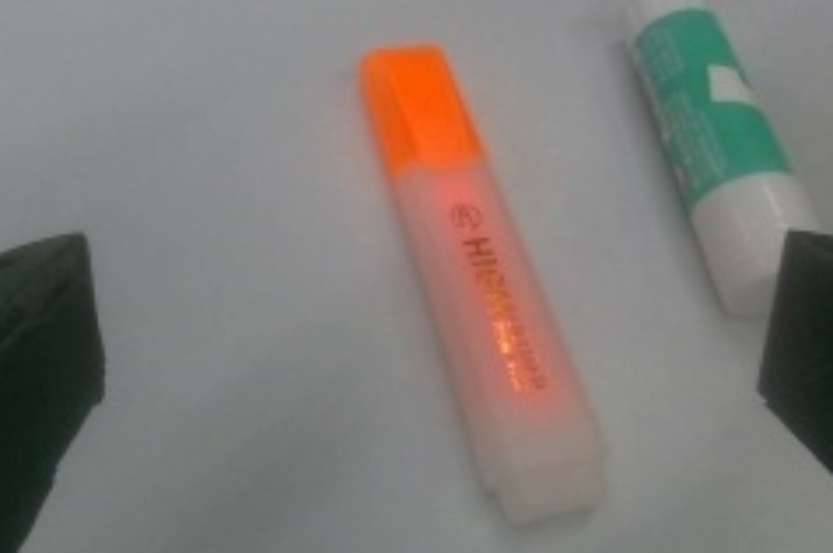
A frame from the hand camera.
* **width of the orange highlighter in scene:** 0.025 meters
